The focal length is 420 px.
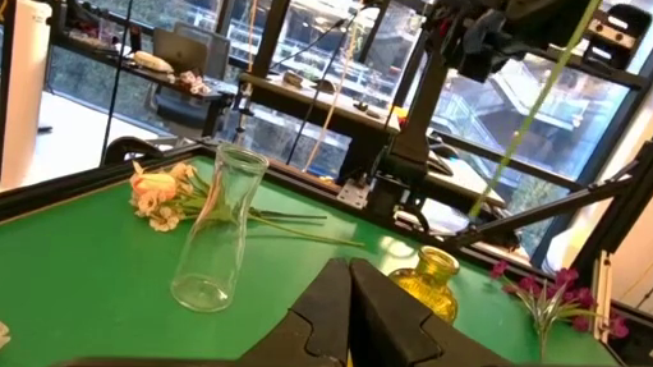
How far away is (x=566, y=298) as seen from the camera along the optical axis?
632mm

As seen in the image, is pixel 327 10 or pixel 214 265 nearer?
pixel 214 265

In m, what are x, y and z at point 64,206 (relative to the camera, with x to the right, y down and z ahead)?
(-0.291, 0.025, 0.439)

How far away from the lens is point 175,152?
2.308ft

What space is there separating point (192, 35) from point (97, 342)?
2.274 meters

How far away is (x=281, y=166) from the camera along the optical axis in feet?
2.802

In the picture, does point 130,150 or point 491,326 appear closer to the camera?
point 491,326

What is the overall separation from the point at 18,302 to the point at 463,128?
333.3cm

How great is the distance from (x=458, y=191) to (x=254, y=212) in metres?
0.632

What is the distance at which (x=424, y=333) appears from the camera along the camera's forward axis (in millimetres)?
65

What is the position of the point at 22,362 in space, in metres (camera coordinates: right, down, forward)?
(-0.195, 0.114, 0.245)

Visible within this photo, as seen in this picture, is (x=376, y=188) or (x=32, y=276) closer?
(x=32, y=276)

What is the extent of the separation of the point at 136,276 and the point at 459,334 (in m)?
0.368

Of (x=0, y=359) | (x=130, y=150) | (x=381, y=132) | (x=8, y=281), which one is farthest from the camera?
(x=381, y=132)

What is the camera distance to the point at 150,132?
3056mm

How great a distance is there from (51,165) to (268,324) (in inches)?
99.39

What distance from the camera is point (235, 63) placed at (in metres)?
2.880

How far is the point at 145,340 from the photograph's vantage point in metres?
0.301

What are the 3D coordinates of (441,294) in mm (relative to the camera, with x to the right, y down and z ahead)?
(88, 86, 322)

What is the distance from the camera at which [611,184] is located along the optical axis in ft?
2.258

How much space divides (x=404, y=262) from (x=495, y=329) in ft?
0.518

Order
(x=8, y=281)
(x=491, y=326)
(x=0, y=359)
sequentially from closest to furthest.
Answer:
(x=0, y=359), (x=8, y=281), (x=491, y=326)

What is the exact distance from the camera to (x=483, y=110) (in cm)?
325.2
